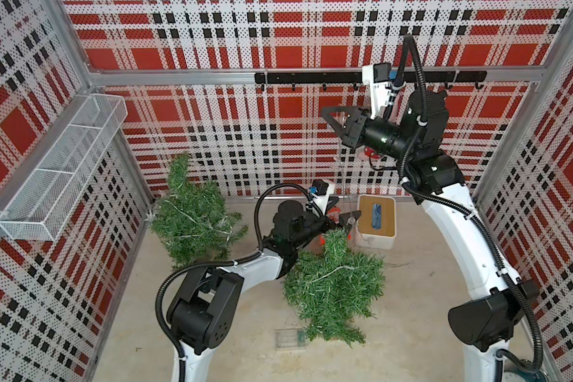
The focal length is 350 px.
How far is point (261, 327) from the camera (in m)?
0.928
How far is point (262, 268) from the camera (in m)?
0.683
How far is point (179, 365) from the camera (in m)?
0.578
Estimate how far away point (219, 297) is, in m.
0.561
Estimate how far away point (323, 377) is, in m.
0.854
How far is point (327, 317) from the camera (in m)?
0.713
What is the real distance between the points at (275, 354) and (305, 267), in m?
0.281
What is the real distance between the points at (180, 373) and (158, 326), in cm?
10.2
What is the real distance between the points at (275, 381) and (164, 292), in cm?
44.2
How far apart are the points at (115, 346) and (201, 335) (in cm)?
49.8
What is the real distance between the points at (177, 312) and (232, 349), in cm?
36.7
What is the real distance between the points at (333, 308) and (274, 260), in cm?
15.7
